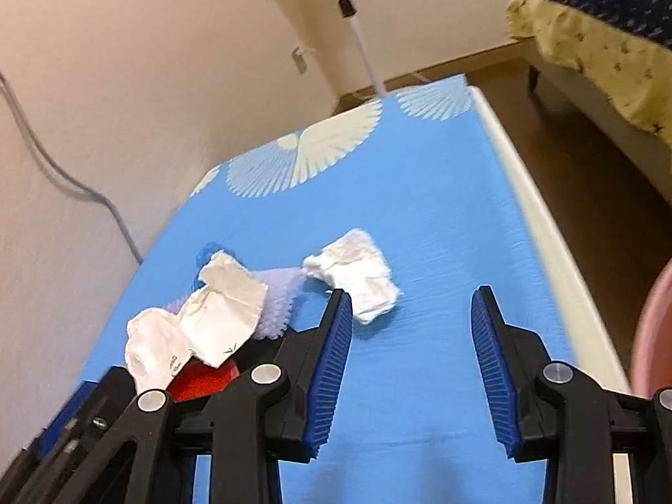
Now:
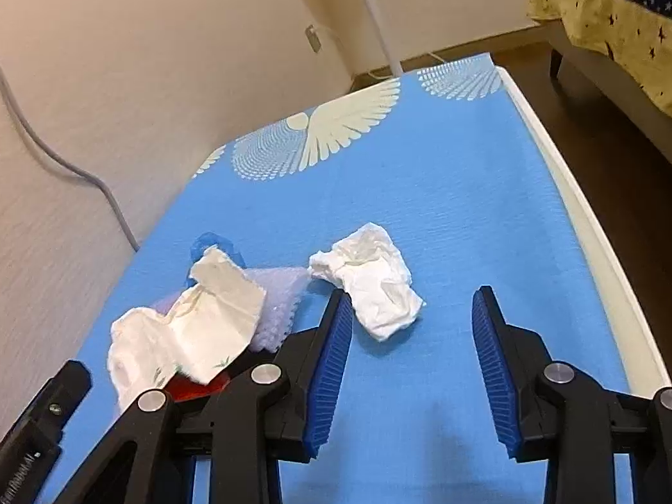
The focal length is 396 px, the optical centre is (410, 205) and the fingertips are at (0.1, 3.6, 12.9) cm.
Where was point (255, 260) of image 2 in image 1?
[254, 265]
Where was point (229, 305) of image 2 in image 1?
[235, 300]
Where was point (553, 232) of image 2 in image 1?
[510, 230]
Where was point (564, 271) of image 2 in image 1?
[518, 262]
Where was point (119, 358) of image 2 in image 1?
[136, 352]
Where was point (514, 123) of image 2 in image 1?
[481, 141]
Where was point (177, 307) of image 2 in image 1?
[187, 307]
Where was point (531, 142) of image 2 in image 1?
[494, 157]
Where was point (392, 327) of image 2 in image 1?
[374, 312]
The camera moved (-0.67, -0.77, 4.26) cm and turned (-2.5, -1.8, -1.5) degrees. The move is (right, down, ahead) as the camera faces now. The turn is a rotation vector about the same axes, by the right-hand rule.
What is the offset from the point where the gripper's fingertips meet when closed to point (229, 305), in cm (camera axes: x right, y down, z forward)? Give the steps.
Match in image 1: (235, 300)
Lens distortion: large, but it has little effect on this depth
With the camera's turn undone = (235, 300) rotated by (2.5, 1.8, 1.5) degrees = (249, 276)
Disparity in y = 276 - 305 = -29 px
Pixels from centre = 276 - 205 = 71 px
Depth = (focal length · move down - pixels from centre · move ahead) / disparity = (396 · (-0.77) - 71 · 4.26) / (-29) = (-304.92 - 302.46) / (-29) = -607.38 / (-29) = 20.9 cm
Right of the camera ≈ -10.7 cm
Down from the camera ≈ 5.9 cm
Offset = (right, down, depth) - fingertips = (-10.7, 5.9, 20.9) - (0.1, 3.6, 12.9) = (-10.8, 2.3, 8.0) cm
Is that point where the fingertips would close? no
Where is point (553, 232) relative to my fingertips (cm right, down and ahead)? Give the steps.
Match in image 1: (510, 230)
Lens distortion: too large to triangulate
Depth by eye ≈ 21.8 cm
Right of the camera ≈ 8.3 cm
Down from the camera ≈ 1.5 cm
Offset = (right, down, depth) - fingertips = (8.3, 1.5, 21.8) - (0.1, 3.6, 12.9) = (8.2, -2.1, 8.9) cm
Is that point where the fingertips would close? no
